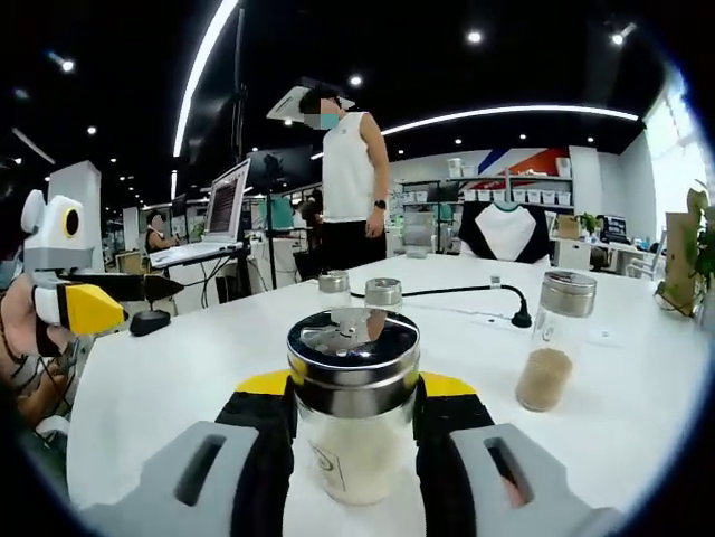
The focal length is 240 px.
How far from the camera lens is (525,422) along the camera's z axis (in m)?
0.13

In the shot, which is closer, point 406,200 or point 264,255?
point 264,255

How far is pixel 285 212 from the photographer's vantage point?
67.44 inches

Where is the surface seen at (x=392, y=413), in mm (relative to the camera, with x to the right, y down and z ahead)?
(14, 55, 76)

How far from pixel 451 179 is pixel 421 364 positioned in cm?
506.7

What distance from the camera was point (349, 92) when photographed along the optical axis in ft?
8.44

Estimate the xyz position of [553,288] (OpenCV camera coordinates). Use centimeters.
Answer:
(15.3, 1.5, 13.4)

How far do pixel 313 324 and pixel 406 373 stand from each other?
0.04m

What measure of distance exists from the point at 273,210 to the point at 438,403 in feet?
6.01

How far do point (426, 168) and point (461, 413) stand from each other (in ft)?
19.28

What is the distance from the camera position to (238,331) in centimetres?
34.3

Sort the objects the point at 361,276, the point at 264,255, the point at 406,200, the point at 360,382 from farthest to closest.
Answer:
the point at 406,200 → the point at 264,255 → the point at 361,276 → the point at 360,382

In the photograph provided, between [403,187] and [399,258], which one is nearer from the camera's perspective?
[399,258]

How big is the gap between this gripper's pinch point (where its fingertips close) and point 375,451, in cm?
5.4

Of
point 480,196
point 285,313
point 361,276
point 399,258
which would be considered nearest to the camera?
point 285,313

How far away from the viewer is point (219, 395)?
0.19 metres

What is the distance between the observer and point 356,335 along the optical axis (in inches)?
3.51

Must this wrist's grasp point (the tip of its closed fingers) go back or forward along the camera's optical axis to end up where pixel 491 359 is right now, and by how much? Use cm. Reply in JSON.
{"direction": "forward", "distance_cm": 10.6}

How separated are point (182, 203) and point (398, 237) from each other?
11.603 ft

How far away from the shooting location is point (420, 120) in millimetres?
3034

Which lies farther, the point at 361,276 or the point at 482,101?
the point at 482,101

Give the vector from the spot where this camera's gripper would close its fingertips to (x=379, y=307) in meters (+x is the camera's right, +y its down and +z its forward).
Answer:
(0.016, -0.012, 0.137)

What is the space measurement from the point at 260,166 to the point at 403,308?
1.75 meters

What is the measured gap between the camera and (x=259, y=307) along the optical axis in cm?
45.8

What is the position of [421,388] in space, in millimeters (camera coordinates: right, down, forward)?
(28, 51, 89)

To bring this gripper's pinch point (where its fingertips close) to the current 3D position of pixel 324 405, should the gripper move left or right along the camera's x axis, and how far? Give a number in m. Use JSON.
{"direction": "left", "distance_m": 0.022}

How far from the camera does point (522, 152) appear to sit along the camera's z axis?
11.457ft
